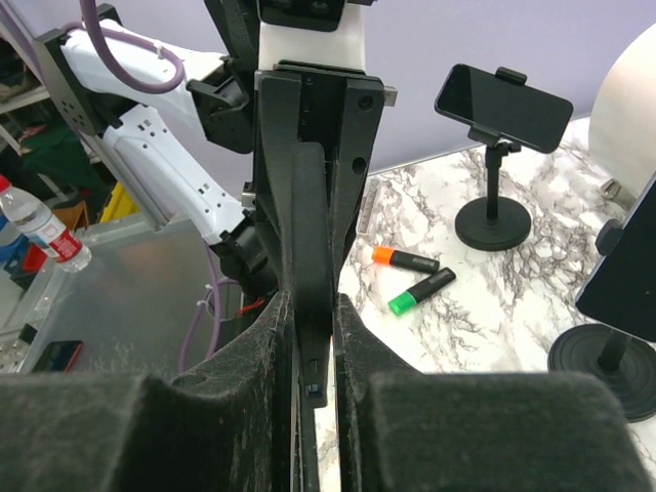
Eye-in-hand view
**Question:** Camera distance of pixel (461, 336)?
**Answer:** about 52.2 cm

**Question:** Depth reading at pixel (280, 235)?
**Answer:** about 24.0 cm

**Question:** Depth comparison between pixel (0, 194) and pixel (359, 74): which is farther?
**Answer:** pixel (0, 194)

